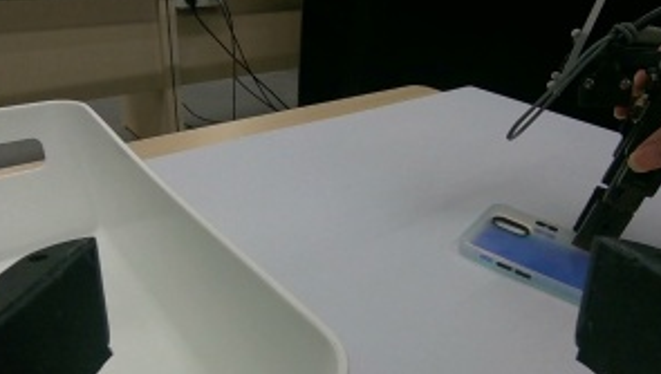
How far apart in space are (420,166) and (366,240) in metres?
0.153

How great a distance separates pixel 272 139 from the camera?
526 mm

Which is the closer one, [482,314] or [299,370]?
[299,370]

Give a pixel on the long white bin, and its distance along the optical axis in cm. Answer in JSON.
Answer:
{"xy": [198, 251], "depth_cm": 20.8}

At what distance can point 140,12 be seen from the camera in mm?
1620

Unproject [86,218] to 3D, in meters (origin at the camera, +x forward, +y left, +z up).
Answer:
(0.337, 0.175, -0.022)

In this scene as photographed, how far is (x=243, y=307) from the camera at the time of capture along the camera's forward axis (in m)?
0.188

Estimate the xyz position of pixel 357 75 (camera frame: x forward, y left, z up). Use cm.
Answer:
(156.1, -8.1, 35.0)

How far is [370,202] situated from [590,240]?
0.167m

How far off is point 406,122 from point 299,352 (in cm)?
48.2

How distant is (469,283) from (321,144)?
0.813ft

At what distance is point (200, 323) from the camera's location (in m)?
0.231

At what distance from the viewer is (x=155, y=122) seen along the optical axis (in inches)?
76.36

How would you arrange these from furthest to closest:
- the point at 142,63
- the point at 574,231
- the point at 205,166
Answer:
the point at 142,63 > the point at 205,166 > the point at 574,231

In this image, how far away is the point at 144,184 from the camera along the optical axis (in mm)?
241

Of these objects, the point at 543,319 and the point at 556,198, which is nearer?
the point at 543,319

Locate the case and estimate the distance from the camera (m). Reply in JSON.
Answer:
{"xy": [516, 251], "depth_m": 0.366}

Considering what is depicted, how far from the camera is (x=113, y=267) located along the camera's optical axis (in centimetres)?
30.9

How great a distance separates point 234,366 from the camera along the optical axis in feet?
0.692
